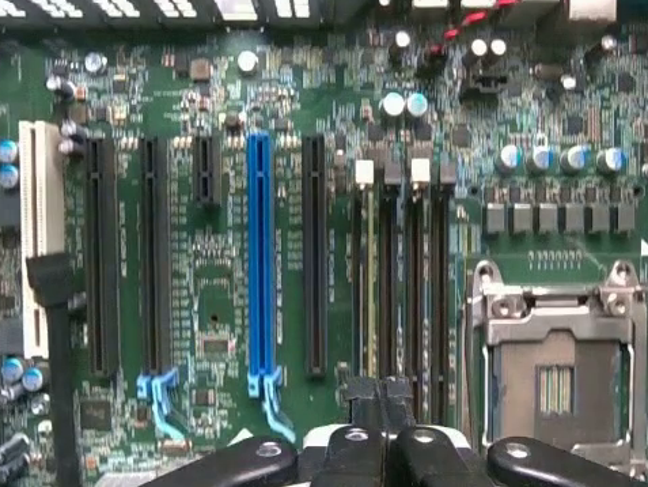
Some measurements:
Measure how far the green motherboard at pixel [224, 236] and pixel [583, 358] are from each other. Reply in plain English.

They're about 15.0 cm apart.

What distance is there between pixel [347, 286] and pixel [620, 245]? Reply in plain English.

Estimated: 11.1 cm.

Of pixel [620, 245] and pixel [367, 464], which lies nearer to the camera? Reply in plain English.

That would be pixel [367, 464].

